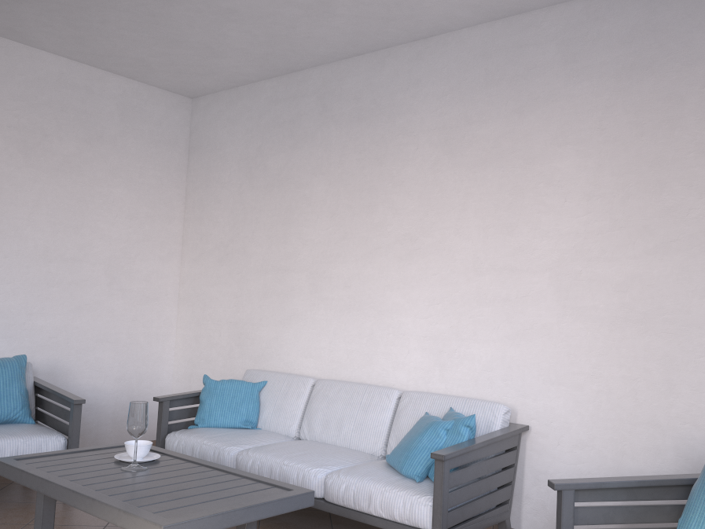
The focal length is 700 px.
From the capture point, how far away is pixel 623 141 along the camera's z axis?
346 centimetres

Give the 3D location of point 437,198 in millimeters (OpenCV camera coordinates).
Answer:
(506, -394, 4150)

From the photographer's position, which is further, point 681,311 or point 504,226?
point 504,226

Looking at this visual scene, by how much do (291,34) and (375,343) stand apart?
200 cm

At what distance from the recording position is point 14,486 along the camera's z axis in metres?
4.37

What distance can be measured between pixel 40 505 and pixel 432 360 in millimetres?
2157

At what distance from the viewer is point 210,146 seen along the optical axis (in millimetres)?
5615

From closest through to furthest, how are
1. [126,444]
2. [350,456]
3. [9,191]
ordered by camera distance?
[126,444] < [350,456] < [9,191]

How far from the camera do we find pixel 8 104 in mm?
4691

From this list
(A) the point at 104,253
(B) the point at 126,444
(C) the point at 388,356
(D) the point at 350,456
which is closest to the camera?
(B) the point at 126,444

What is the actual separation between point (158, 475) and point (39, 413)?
6.65 ft

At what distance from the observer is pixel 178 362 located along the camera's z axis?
18.5 feet

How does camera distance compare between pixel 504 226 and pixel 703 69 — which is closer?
pixel 703 69

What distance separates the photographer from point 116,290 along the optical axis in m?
5.30

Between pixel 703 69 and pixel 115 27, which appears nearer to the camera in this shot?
pixel 703 69

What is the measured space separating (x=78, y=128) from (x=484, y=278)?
3.15 meters

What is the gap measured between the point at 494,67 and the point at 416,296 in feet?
4.60

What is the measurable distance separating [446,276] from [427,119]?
0.98 metres

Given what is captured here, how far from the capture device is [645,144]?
339 centimetres

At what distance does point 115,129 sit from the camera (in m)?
5.29

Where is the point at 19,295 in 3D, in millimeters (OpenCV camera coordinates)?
(-2261, 208, 4742)

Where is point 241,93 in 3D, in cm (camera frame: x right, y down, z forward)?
(-86, -133, 542)

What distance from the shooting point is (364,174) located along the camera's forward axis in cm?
454
